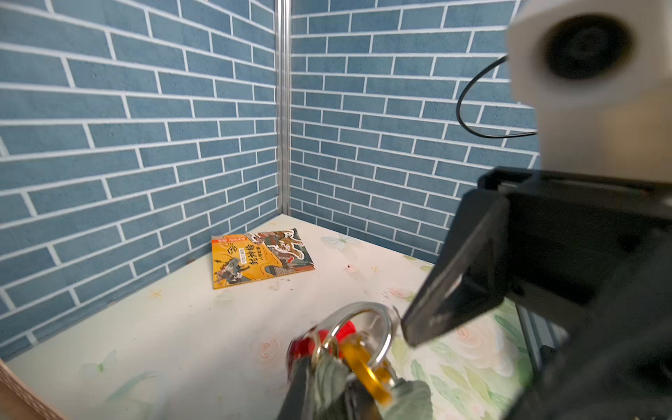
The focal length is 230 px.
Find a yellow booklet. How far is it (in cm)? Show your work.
Pixel: (250, 257)
Edges: (213, 263), (303, 245)
Span in pixels = √((303 − 213)² + (263 − 245)²) = 92 px
Physical span ≈ 22.2 cm
Depth = focal length × physical span / span in pixels = 230 × 22.2 / 92 = 55.5 cm
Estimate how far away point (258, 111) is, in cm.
68.4
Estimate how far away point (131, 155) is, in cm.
43.7
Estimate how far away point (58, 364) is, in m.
0.34
